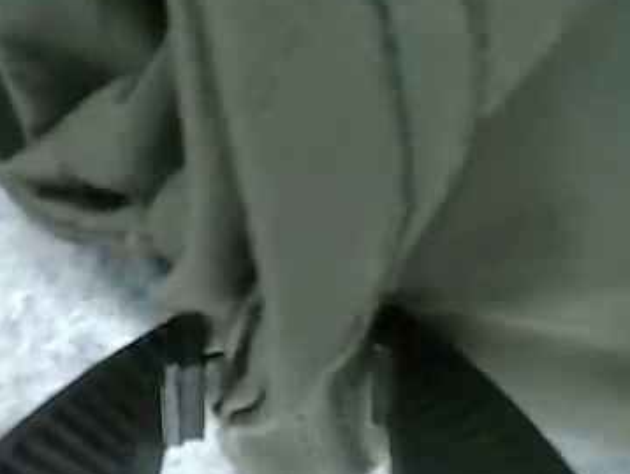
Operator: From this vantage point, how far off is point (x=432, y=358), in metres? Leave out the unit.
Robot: 0.116
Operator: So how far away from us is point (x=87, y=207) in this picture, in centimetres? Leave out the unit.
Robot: 10.3
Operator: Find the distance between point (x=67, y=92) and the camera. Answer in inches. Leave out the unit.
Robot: 3.7
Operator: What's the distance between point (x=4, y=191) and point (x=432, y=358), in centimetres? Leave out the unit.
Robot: 6.4
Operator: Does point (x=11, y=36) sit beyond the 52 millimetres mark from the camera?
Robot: yes
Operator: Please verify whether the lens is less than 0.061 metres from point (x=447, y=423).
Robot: no
